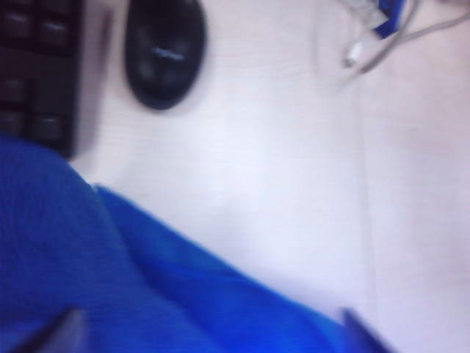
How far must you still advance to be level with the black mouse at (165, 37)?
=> about 19.1 cm
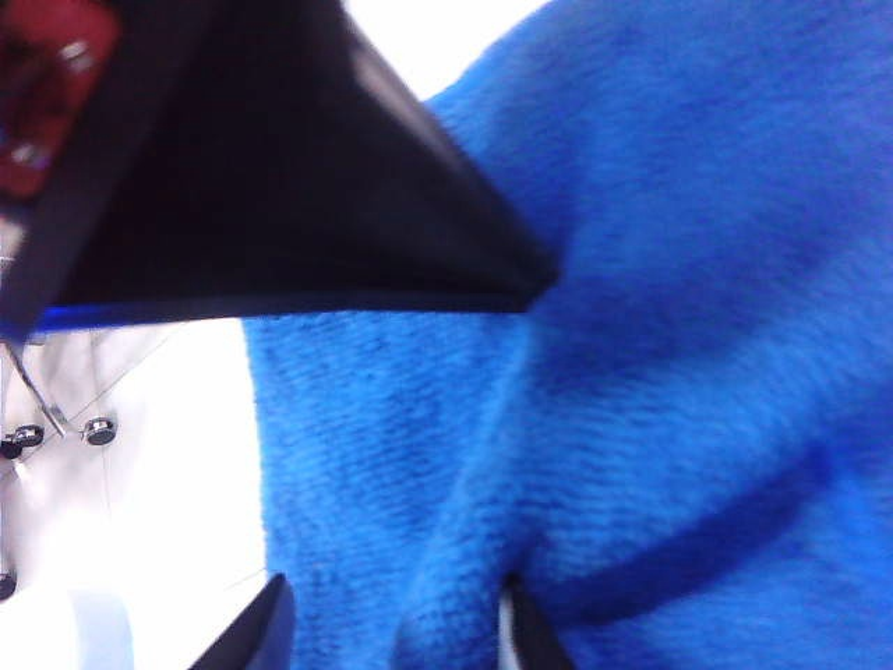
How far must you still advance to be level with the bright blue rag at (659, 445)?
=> about 1.3 cm
